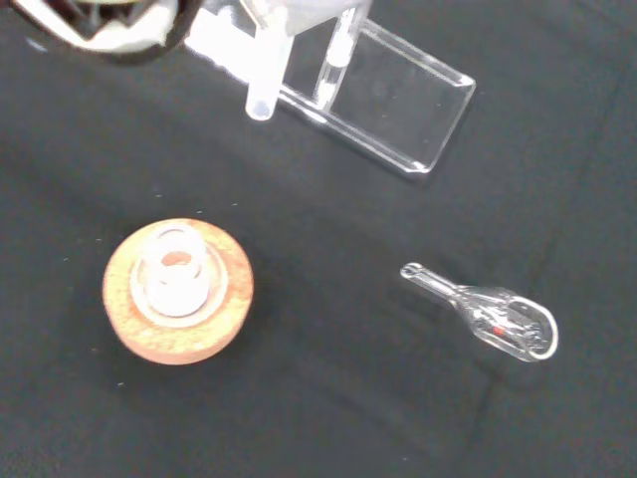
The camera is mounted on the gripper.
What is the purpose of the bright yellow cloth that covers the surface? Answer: The cloth is black, not yellow.
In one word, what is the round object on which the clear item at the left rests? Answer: Cork
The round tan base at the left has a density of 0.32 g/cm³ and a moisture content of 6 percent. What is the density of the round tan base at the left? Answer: The density of the round tan base is 0.32 g/cm³.
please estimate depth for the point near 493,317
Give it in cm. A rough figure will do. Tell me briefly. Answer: Maybe 40 cm.
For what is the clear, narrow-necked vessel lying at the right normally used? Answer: It is normally used for holding liquids.
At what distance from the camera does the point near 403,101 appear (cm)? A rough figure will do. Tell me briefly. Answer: That's 46 cm.
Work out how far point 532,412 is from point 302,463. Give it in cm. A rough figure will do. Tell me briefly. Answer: Roughly 15 cm.
